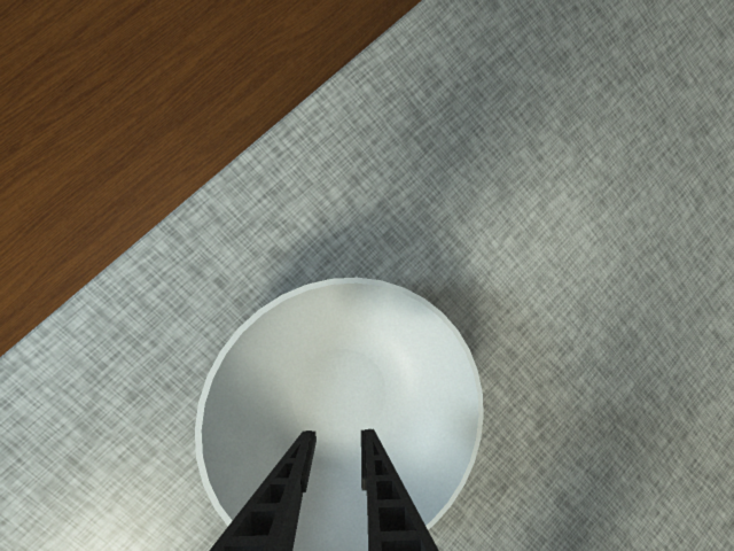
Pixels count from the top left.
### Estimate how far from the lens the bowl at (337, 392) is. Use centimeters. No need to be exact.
23cm, roughly.

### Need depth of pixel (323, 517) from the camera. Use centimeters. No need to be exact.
Depth: 21cm.

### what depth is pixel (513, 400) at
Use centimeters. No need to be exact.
26cm.

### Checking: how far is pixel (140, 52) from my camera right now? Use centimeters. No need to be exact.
I'd say 98cm.

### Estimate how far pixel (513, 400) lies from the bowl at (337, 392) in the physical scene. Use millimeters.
It's about 130mm.

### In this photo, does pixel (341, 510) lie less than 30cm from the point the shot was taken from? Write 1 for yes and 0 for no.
1

